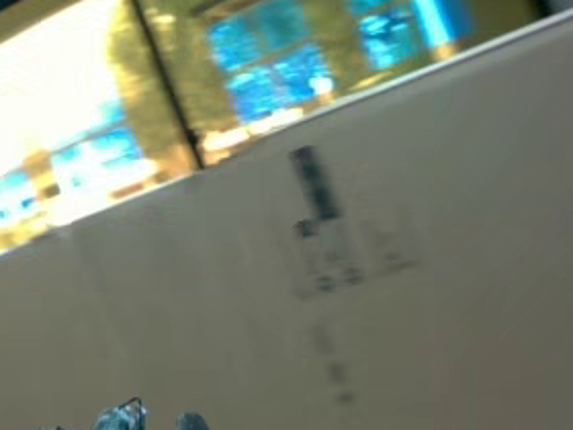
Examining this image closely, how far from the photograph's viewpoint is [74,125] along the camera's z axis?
2786mm

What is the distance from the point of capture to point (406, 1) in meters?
2.652

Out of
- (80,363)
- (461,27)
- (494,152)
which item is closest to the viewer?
(494,152)

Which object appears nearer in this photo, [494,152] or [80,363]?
[494,152]

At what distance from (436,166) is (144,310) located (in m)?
0.292

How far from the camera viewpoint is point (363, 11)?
2.670 metres

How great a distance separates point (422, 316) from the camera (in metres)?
0.580

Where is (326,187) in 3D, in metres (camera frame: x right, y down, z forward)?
(0.031, -0.024, 0.576)

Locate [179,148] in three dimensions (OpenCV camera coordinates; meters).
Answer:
(-0.455, -0.280, 2.758)

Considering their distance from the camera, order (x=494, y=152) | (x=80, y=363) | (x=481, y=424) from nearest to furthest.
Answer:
(x=494, y=152) < (x=481, y=424) < (x=80, y=363)

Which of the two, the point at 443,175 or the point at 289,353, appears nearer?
the point at 443,175

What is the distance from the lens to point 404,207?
22.32 inches

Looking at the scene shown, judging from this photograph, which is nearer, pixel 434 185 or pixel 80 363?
pixel 434 185

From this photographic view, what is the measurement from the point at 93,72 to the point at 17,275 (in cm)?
226.6

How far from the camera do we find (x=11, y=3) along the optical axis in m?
2.711

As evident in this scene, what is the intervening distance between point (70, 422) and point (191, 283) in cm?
20.6

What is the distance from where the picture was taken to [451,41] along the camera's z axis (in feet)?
8.757

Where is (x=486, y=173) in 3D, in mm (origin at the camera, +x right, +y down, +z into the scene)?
(152, -33, 552)

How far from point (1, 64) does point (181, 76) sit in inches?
32.28

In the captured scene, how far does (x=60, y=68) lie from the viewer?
2748 mm

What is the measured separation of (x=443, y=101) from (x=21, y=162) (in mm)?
2633

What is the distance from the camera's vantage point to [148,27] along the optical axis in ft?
8.898

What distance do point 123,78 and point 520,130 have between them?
94.98 inches
